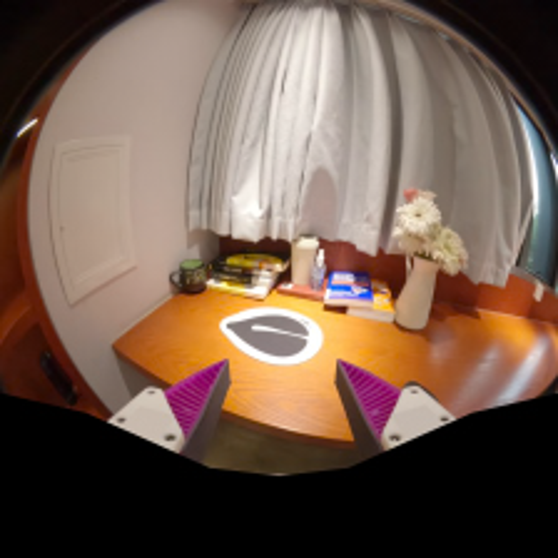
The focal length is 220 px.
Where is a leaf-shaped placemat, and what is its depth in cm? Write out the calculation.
Location: (267, 332)
Edges: (222, 330), (321, 341)
Span in pixels = sqrt((321 - 222)^2 + (341 - 330)^2) = 100 px
Real span: about 25.1 cm
Depth = focal length * real span / span in pixels = 220 * 25.1 / 100 = 55.2 cm
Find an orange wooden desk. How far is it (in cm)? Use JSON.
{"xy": [374, 354], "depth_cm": 47.3}
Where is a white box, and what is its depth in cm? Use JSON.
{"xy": [305, 262], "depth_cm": 69.9}
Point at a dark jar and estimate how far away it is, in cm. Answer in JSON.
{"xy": [190, 272], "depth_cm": 64.6}
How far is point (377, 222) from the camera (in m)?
0.546
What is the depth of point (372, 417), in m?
0.079
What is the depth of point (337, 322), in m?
0.592
